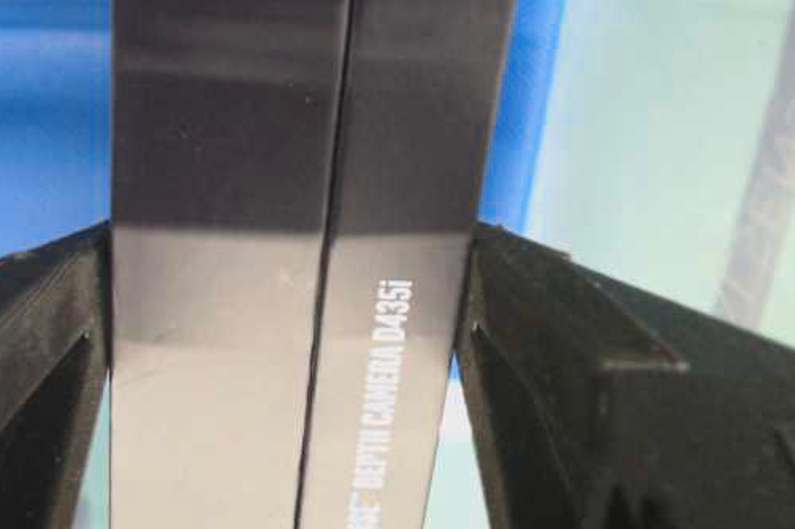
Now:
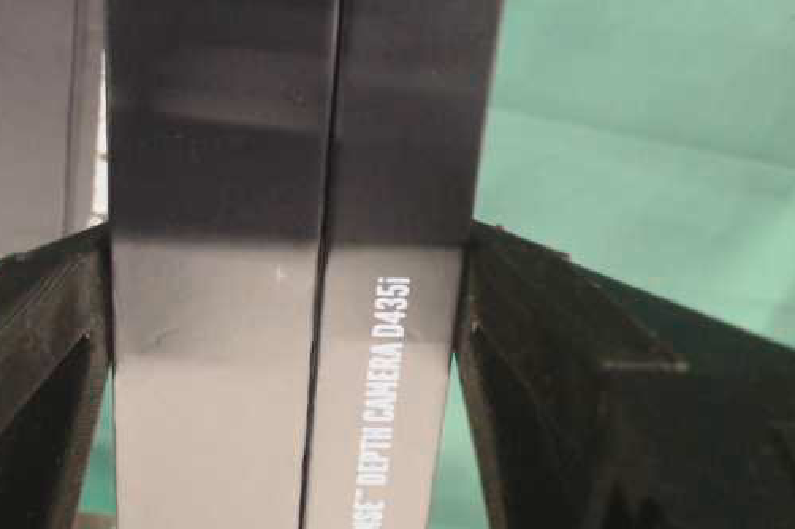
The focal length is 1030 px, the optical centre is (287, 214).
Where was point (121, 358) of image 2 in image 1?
moved
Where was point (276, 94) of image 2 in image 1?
moved
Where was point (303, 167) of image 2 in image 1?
moved
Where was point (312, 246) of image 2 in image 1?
moved
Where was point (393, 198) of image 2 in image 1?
moved
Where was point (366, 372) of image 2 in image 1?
moved
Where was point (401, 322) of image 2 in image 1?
moved
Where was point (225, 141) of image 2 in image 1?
moved
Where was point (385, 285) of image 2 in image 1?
moved
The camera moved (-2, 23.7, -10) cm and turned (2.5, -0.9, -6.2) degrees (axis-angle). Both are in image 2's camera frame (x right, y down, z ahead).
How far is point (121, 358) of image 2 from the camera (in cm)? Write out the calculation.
In image 1: it moved, so can't triangulate
Depth by eye ~ 14.7 cm
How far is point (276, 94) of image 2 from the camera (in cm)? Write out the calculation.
In image 1: it moved, so can't triangulate
Depth by eye ~ 12.9 cm
